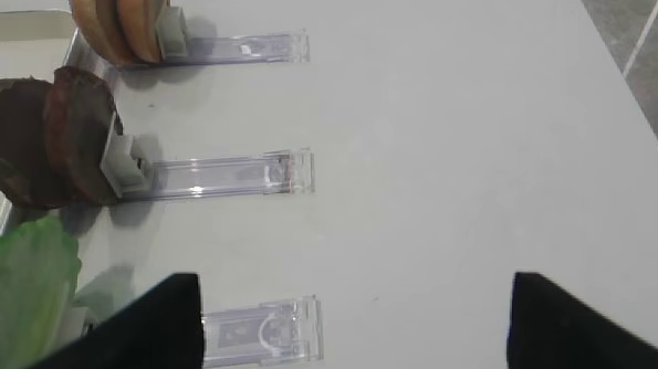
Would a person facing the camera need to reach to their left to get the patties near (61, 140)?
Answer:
no
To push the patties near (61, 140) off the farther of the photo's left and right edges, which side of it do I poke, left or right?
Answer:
left
